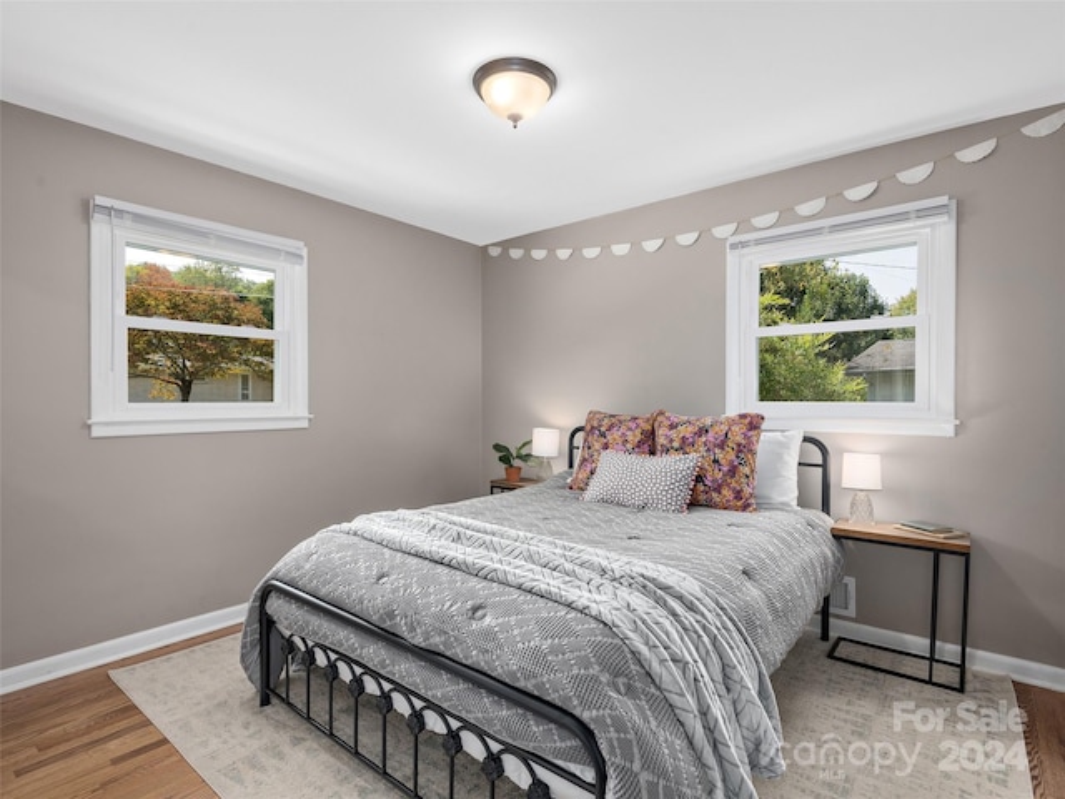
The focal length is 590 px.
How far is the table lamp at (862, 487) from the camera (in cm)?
282.6
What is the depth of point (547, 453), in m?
4.082
